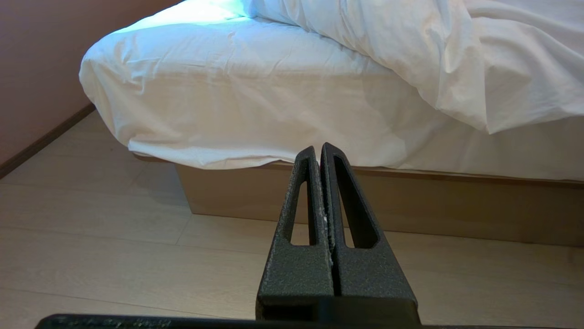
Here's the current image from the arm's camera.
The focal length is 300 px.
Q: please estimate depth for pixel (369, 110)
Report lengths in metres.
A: I'd say 0.633 metres.
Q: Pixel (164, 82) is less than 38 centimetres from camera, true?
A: no
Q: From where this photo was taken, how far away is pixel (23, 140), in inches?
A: About 50.5 inches from the camera.
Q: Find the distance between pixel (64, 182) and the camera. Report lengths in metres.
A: Approximately 1.177 metres.
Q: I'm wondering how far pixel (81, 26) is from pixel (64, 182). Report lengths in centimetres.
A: They're about 89.4 centimetres apart.
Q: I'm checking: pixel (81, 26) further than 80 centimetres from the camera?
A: yes
